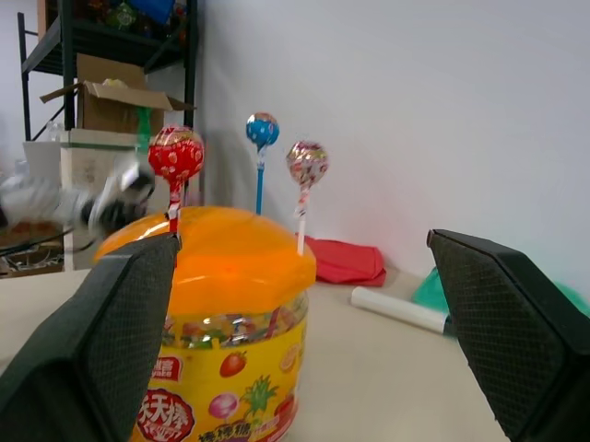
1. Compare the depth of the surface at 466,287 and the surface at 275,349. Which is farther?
That's the surface at 275,349.
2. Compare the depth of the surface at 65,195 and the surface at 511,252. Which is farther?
That's the surface at 65,195.
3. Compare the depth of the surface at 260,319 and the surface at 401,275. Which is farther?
That's the surface at 401,275.
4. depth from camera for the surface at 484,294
Approximately 0.08 m.
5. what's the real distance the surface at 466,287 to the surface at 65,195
Just about 0.49 m.
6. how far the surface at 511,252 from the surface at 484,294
Approximately 0.01 m.
